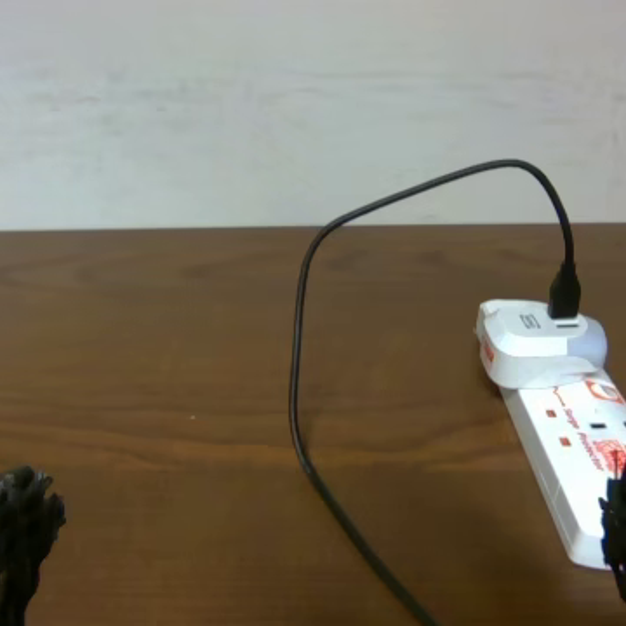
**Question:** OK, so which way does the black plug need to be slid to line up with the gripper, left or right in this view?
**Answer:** Left

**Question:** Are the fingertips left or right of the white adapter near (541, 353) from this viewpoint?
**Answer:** Left

